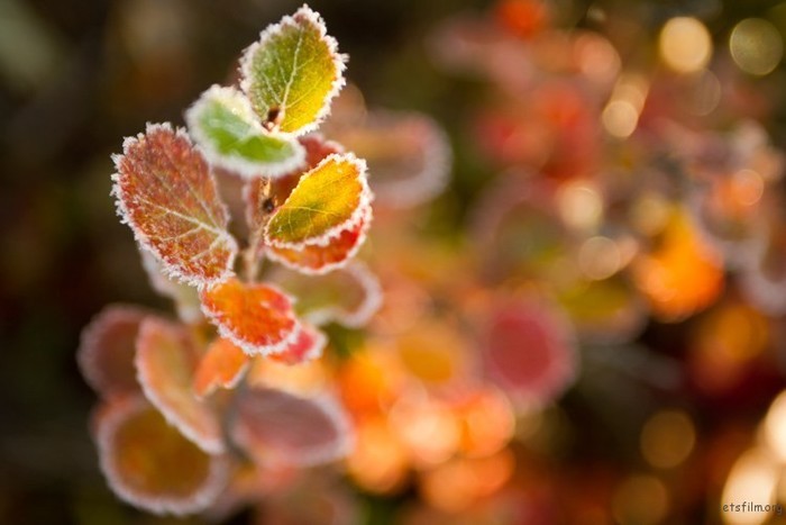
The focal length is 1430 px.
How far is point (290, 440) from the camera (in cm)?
20.6
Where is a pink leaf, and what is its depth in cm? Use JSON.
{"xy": [175, 381], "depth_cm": 18.9}
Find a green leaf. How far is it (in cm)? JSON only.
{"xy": [293, 72], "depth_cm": 16.0}
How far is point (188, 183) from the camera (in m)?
0.163
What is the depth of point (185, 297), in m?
0.192
